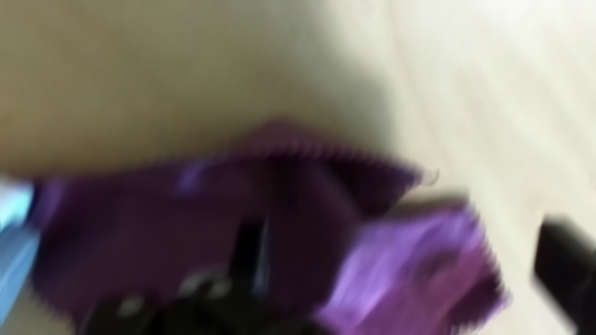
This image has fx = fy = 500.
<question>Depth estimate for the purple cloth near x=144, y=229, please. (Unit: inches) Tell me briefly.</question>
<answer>It's about 6.9 inches away.</answer>
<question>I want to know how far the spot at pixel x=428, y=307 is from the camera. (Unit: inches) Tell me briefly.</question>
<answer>The depth is 8.1 inches.</answer>
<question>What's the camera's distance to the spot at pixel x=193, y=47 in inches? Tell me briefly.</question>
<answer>It's 6.5 inches away.</answer>
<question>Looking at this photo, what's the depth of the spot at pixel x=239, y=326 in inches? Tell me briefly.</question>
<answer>About 3.9 inches.</answer>
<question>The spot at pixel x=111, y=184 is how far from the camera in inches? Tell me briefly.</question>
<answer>That's 6.7 inches.</answer>
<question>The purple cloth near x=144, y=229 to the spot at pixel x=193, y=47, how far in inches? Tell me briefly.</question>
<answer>Best guess: 2.5 inches.</answer>
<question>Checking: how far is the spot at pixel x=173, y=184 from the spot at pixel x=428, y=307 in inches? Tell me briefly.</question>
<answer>Around 4.6 inches, point to point.</answer>
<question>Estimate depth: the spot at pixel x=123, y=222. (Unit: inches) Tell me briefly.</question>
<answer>Roughly 6.9 inches.</answer>
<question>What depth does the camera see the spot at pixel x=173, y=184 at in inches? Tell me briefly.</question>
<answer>Somewhere near 6.8 inches.</answer>
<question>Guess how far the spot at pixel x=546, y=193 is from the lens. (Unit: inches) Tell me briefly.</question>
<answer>Somewhere near 7.6 inches.</answer>
